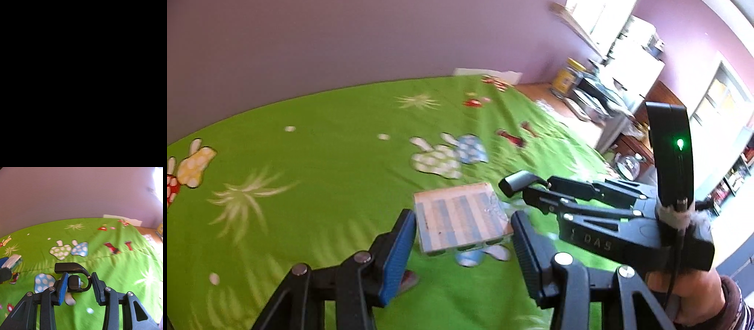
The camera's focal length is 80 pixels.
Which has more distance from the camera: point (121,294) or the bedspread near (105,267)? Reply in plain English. Of the bedspread near (105,267) and point (121,294), the one sitting further away is the bedspread near (105,267).
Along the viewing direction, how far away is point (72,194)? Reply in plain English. The z-distance from the camera to point (72,194) is 9.1 inches.
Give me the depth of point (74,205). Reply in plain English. From the viewpoint of this photo, point (74,205) is 10.5 inches away.
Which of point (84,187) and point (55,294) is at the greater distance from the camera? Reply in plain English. For point (84,187) versus point (55,294), the deeper object is point (84,187).
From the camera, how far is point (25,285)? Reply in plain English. Point (25,285) lies at roughly 4.7 inches from the camera.
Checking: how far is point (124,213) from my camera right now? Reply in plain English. From the viewpoint of this photo, point (124,213) is 12.8 inches away.
